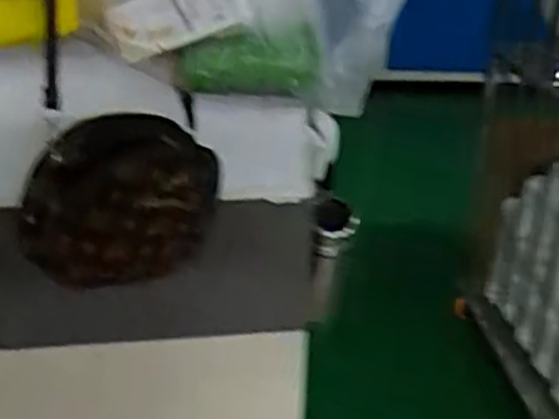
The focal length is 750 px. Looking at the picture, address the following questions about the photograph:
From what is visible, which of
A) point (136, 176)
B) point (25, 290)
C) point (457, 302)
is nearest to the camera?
point (136, 176)

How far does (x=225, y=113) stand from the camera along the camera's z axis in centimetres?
77.5

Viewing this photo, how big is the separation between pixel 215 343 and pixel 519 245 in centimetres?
120.1

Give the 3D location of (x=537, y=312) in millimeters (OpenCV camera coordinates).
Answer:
(647, 260, 1835)

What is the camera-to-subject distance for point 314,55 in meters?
0.732

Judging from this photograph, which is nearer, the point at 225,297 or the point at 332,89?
the point at 332,89

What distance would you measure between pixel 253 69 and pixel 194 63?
5.9 centimetres

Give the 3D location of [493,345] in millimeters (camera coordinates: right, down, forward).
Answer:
(604, 386, 2072)

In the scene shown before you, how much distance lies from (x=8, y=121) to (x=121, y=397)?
46.8 centimetres

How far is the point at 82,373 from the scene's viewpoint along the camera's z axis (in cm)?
103.1

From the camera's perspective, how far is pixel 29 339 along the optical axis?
3.138ft

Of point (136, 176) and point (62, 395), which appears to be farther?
point (62, 395)

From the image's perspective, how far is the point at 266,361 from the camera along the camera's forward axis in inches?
38.66

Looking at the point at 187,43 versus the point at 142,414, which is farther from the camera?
the point at 142,414

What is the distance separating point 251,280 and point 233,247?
2.68 inches

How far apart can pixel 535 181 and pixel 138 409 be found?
1.328 m

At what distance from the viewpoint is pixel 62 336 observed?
0.960 m

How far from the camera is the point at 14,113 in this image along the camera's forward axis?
27.42 inches

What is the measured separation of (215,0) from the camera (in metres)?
0.707

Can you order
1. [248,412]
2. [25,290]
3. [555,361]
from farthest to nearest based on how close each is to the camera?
1. [555,361]
2. [248,412]
3. [25,290]

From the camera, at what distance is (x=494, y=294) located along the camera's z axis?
206.7cm

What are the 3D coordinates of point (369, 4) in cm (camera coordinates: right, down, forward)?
(8.4, -19.0, 69.1)

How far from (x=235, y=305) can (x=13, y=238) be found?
0.291 meters
